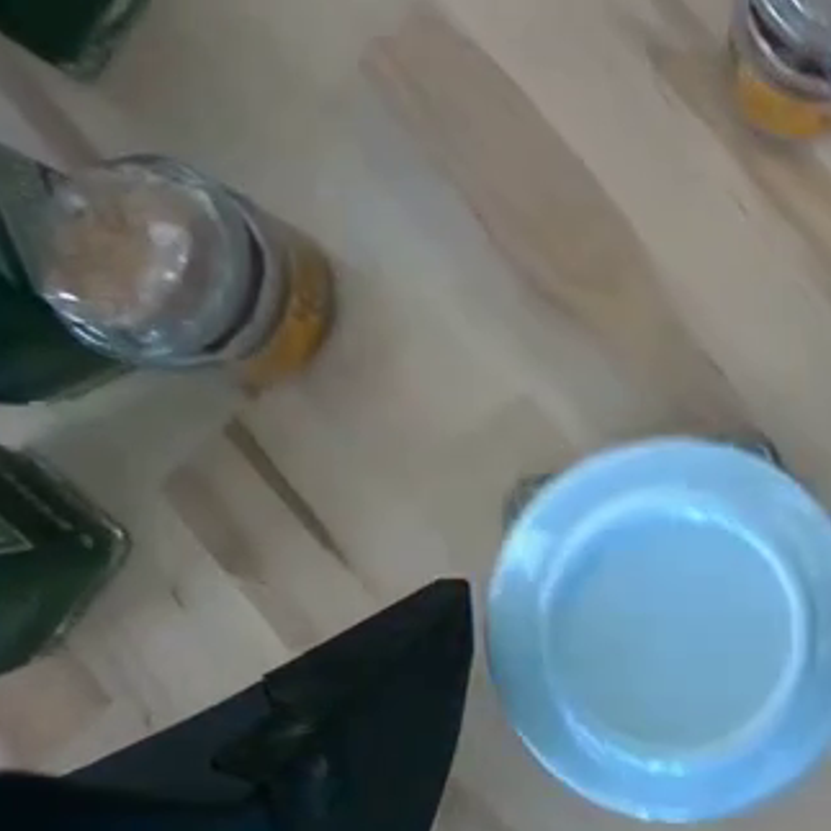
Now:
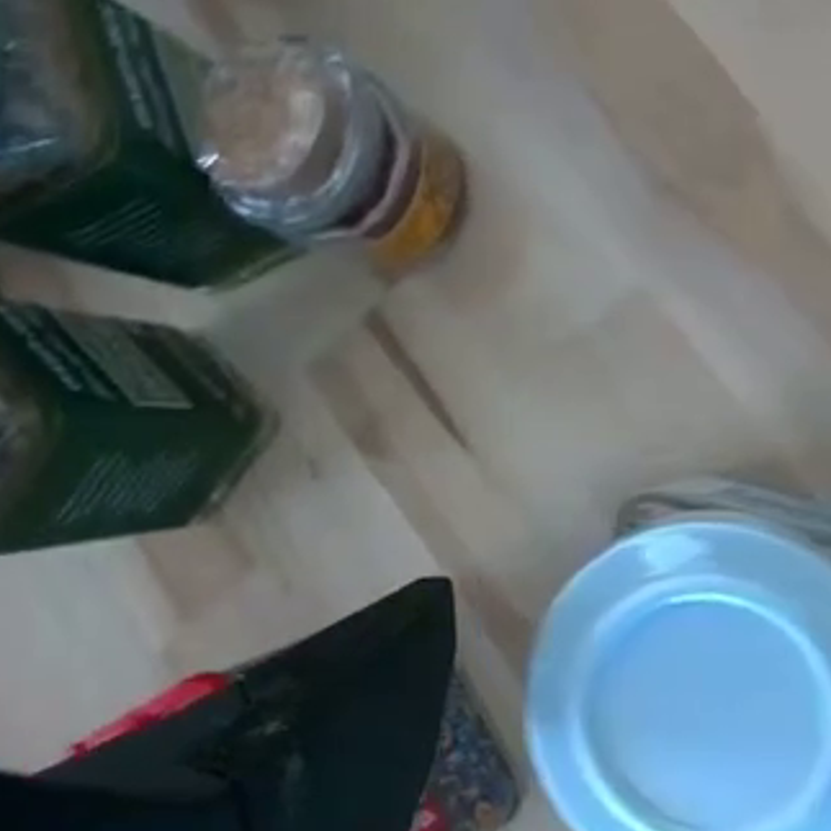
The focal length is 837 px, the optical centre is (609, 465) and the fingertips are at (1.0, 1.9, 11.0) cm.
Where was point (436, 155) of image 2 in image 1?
[305, 270]
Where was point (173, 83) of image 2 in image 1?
[3, 204]
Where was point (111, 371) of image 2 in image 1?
out of view
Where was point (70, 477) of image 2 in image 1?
out of view
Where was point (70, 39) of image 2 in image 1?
out of view
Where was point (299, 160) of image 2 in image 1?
[164, 296]
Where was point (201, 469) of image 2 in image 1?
[44, 607]
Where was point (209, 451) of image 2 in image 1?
[53, 586]
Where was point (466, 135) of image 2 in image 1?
[332, 237]
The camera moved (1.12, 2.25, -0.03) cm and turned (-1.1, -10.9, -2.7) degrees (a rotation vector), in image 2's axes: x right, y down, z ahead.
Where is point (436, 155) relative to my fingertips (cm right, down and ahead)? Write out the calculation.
Same point in image 1: (305, 270)
Lens distortion: small
With the camera's turn undone = (305, 270) rotated by (1.1, 10.9, 2.7) degrees = (484, 253)
Shift in y = 253 - 155 = 98 px
Pixels from centre = 253 - 465 = -212 px
Depth = (focal length * move down - pixels from centre * move ahead) / shift = (837 * 2.25 - (-212) * (-0.03)) / 98 = (1883.25 - 6.36) / 98 = 1876.89 / 98 = 19.2 cm
Right of the camera = (x - centre x) * depth / focal length = (436 - 609) * 19.2 / 837 = -4.0 cm
Down from the camera = (y - centre y) * depth / focal length = (155 - 465) * 19.2 / 837 = -7.1 cm
Offset = (right, down, depth) - fingertips = (-4.0, -7.1, 19.2) - (1.0, 1.9, 11.0) = (-5.0, -9.0, 8.2) cm
If I closed now, would that point be between the fingertips? no
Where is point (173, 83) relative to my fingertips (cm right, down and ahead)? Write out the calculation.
Same point in image 1: (3, 204)
Lens distortion: small
With the camera's turn undone = (3, 204) rotated by (1.1, 10.9, 2.7) degrees = (227, 193)
Shift in y = 193 - 83 = 110 px
Pixels from centre = 193 - 465 = -272 px
Depth = (focal length * move down - pixels from centre * move ahead) / shift = (837 * 2.25 - (-272) * (-0.03)) / 110 = (1883.25 - 8.16) / 110 = 1875.09 / 110 = 17.0 cm
Right of the camera ~ -9.0 cm
Down from the camera ~ -7.9 cm
Offset = (right, down, depth) - fingertips = (-9.0, -7.9, 17.0) - (1.0, 1.9, 11.0) = (-10.0, -9.8, 6.0) cm
If I closed now, would that point be between the fingertips? no
